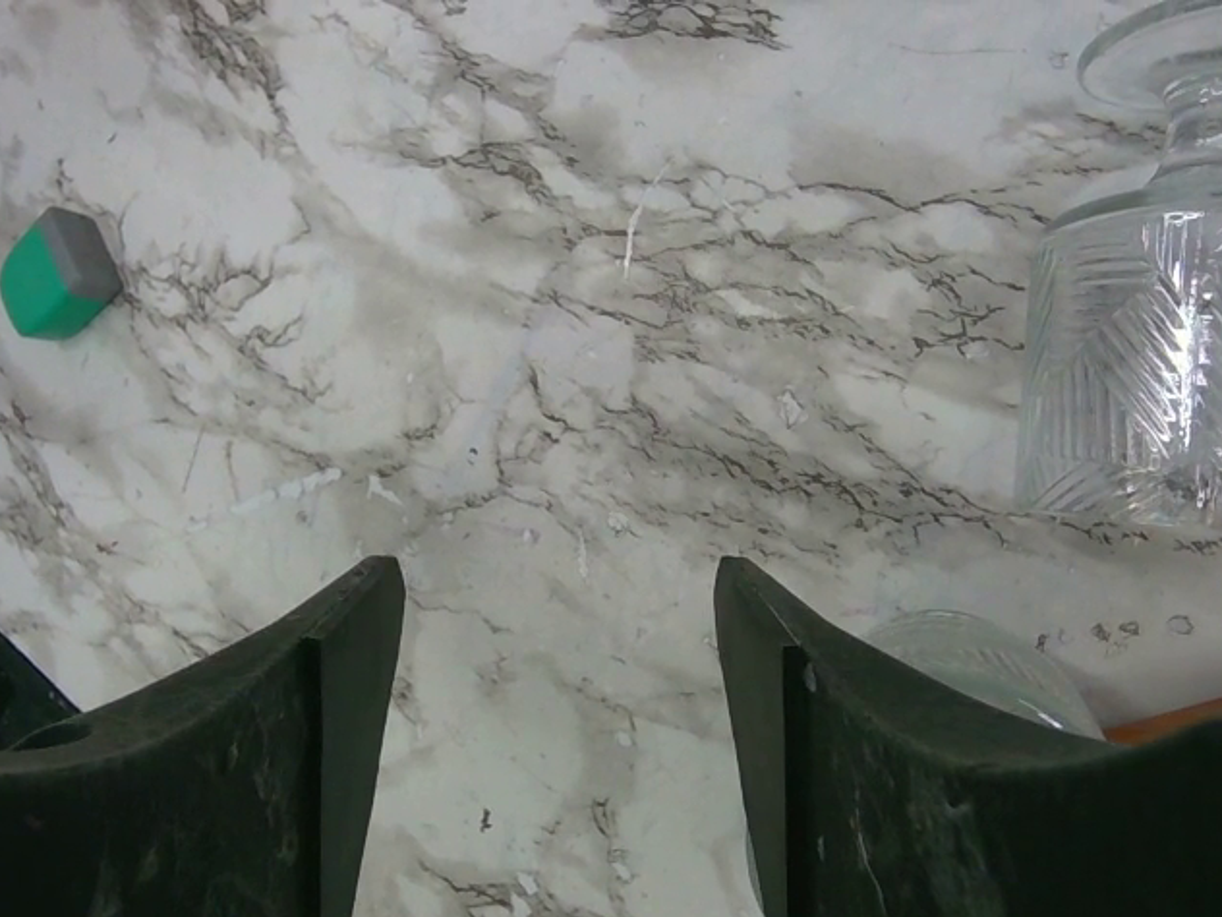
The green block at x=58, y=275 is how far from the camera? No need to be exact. 36 centimetres
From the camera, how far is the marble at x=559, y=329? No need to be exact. 30 centimetres
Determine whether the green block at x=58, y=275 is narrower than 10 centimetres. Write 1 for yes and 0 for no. 1
